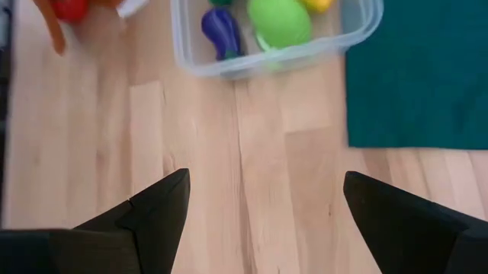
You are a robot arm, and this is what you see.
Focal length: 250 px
Does the dark green cloth at <417, 67> lie within pixel columns 0 to width / 2?
no
After spinning the image half a turn, is the dark green cloth at <417, 67> on the right-hand side?
no
